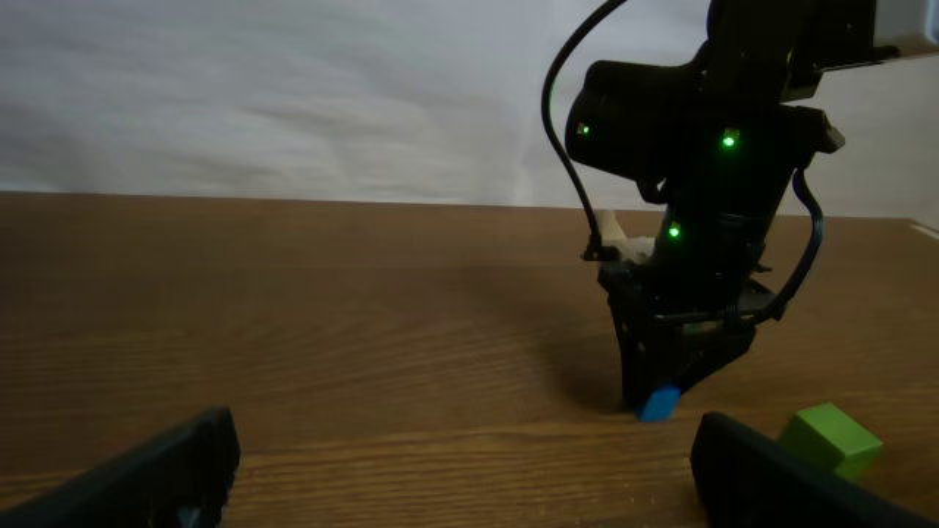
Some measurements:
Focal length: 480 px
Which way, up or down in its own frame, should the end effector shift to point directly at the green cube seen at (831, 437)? You'd move down.
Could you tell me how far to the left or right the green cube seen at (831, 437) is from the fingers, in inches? That's 7.6in right.
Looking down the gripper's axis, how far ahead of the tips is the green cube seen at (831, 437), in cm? That'd be 11.7cm.
